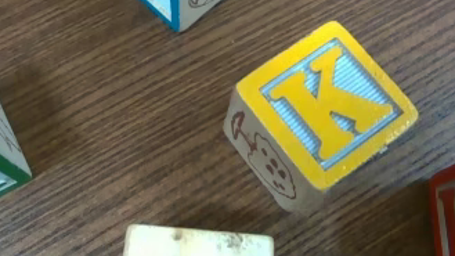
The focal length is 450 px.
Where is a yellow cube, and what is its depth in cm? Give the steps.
Position in the image: (321, 108)
Endpoints: (268, 62), (357, 167)
Apparent span = √((357 - 268)² + (167 - 62)²) = 138 px
Actual span ≈ 3.0 cm
Depth = focal length · actual span / apparent span = 450 · 3.0 / 138 = 9.8 cm
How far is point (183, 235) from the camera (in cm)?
9.0
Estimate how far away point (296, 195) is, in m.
0.104
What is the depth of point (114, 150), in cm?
12.6
